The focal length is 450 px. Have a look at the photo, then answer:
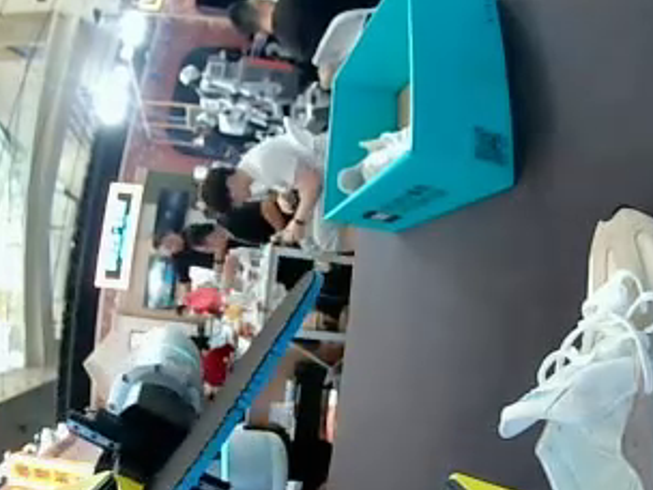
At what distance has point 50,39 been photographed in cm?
494.3

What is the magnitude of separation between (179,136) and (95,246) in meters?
2.06

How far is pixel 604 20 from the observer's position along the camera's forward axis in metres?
0.36

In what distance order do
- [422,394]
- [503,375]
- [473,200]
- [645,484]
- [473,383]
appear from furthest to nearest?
[422,394], [473,200], [473,383], [503,375], [645,484]

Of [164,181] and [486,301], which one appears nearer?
[486,301]

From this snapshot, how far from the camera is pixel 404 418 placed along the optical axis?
67.6cm

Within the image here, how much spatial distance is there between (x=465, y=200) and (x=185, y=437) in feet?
1.48

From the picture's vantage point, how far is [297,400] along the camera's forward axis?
2585 millimetres

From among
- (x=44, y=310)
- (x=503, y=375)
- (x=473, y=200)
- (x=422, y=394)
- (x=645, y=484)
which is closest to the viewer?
(x=645, y=484)

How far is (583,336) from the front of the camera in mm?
270

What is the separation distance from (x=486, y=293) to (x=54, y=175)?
645.6 cm

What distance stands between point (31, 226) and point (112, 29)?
3140mm

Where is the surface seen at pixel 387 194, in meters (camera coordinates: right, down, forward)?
(0.083, -0.069, 0.608)

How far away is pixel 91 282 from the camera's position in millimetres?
6144

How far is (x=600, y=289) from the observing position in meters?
0.27

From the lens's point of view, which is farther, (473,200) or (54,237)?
(54,237)

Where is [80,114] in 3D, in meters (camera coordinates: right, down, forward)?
(-3.591, -2.094, 5.898)

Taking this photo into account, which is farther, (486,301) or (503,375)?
(486,301)

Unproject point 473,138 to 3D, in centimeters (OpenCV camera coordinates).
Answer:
(16.9, -12.5, 49.2)

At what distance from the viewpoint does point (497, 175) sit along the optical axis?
499mm

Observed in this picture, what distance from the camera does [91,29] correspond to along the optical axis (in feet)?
17.48

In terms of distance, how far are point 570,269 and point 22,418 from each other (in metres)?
7.07

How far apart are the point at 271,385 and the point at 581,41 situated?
2710 millimetres
